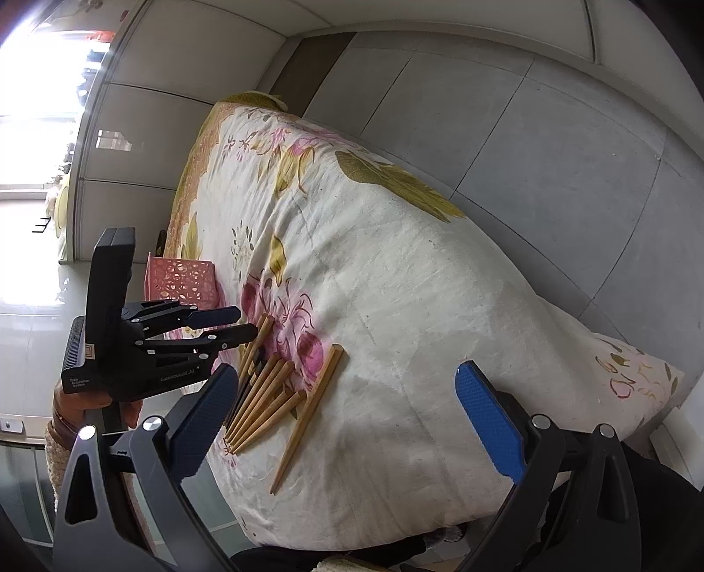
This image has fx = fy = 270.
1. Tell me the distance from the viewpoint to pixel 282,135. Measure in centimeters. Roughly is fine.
24 cm
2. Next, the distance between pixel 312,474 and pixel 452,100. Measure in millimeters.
639 mm
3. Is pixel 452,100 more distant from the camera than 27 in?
No
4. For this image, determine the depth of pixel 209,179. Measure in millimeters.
406 mm
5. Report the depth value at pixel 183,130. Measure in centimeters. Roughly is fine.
81 cm
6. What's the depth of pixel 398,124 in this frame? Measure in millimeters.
511 mm
